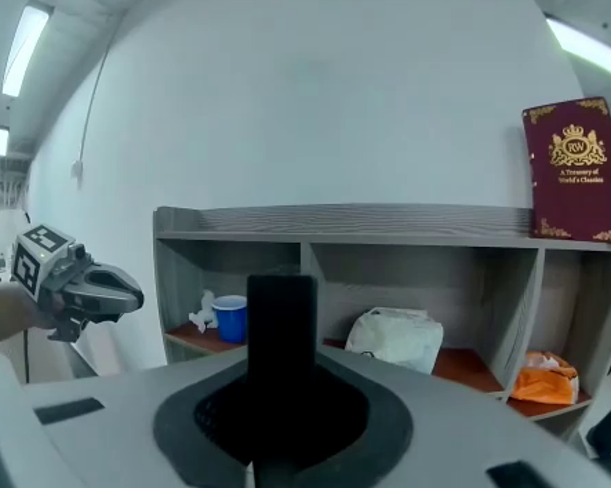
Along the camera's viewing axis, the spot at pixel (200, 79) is 459 mm out.
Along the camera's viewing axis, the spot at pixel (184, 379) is 60 mm out.
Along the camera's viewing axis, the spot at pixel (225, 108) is 437 mm out.
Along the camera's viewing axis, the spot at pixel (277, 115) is 399 mm out.
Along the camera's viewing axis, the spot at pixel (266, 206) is 410 mm out.
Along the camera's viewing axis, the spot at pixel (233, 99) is 429 mm out.
